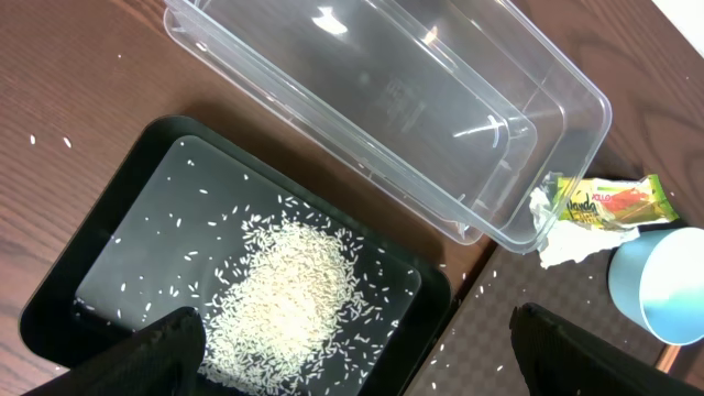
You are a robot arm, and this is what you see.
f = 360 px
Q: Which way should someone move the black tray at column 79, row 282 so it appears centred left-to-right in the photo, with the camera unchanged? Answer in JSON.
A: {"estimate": "right"}
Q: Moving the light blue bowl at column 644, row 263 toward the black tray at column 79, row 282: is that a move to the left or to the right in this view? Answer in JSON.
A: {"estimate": "left"}
